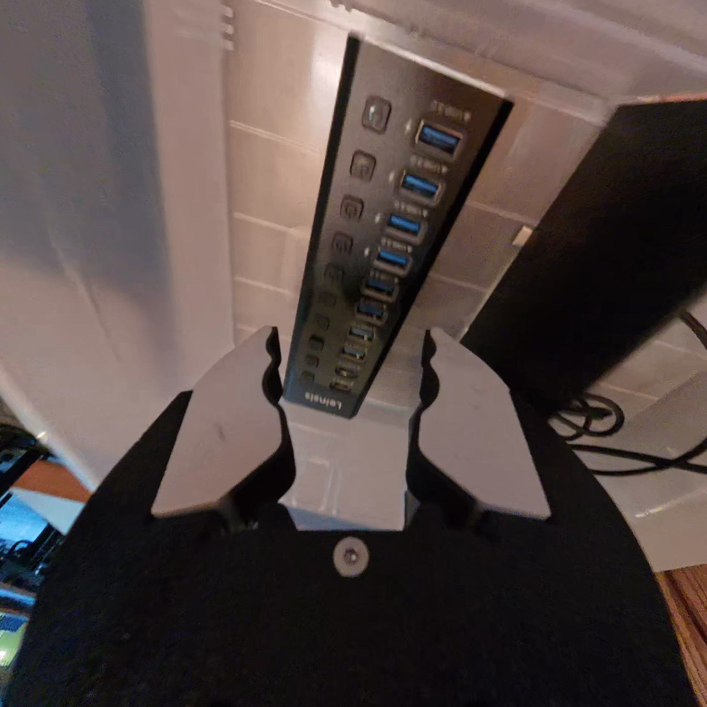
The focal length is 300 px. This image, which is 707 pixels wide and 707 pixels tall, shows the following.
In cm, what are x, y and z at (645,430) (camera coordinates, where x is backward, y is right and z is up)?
(-18.6, 18.3, -4.8)

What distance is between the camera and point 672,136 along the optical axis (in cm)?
7.4

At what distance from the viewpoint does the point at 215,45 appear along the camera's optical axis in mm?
102

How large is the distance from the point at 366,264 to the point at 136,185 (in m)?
0.115

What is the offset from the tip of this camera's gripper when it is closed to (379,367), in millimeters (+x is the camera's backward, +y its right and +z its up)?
(-20, 15, -18)

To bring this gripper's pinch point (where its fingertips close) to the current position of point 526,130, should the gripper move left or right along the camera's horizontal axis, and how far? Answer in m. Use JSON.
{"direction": "right", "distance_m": 0.062}

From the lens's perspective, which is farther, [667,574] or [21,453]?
[21,453]

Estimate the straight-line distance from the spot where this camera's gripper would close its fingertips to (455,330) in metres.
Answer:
0.063

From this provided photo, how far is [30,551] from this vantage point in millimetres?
2530

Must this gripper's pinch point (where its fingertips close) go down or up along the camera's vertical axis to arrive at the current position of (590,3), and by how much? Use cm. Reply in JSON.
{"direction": "up", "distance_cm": 5.4}

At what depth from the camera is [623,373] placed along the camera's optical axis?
171 millimetres

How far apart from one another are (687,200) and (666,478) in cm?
17.8

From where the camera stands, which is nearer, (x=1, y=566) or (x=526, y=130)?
(x=526, y=130)

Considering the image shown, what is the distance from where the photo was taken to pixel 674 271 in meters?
0.065

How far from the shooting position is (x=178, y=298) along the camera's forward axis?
0.178m

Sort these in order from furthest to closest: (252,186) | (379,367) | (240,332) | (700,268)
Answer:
(240,332), (379,367), (252,186), (700,268)

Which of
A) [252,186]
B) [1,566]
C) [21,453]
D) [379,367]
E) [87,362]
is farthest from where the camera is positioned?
[21,453]

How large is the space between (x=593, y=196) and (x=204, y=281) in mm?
176

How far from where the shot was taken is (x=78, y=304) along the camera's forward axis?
193mm

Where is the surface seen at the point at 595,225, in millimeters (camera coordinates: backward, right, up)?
(-91, 75, 39)

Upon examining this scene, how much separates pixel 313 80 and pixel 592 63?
9.0 centimetres

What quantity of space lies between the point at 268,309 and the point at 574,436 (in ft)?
0.673

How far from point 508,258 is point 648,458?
13.7 cm

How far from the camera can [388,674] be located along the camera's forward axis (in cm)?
3.8

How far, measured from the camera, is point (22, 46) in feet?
0.355

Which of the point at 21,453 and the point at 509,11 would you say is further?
the point at 21,453

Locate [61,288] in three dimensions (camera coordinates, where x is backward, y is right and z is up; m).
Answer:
(-0.185, -0.182, 0.040)
